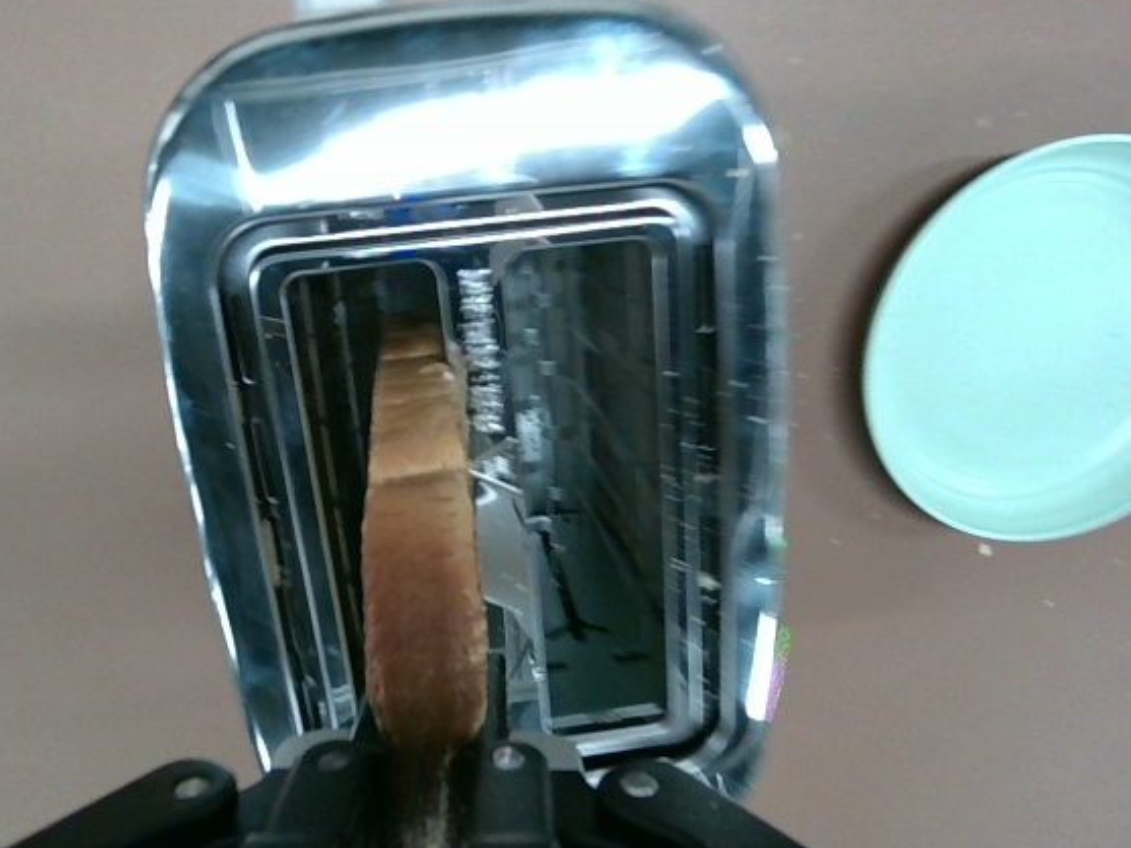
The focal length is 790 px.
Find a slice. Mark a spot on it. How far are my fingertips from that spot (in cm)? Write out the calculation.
Where the fingertips would meet: pixel (438, 697), depth ~ 16.4 cm
Slice: pixel (425, 534), depth ~ 12.7 cm
Forward = object depth - fingertip depth = 12.7 - 16.4 = -3.7 cm
Right of the fingertips ~ 0.0 cm
Down from the fingertips ~ -4.1 cm
Distance = sqrt(forward**2 + right**2 + down**2) = sqrt((-3.7)**2 + 0.0**2 + (-4.1)**2) = 5.5 cm
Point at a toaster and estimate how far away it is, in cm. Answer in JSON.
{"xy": [216, 351], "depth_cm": 18.1}
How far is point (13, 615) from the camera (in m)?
0.391
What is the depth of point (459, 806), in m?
0.124
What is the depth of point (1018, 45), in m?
0.357
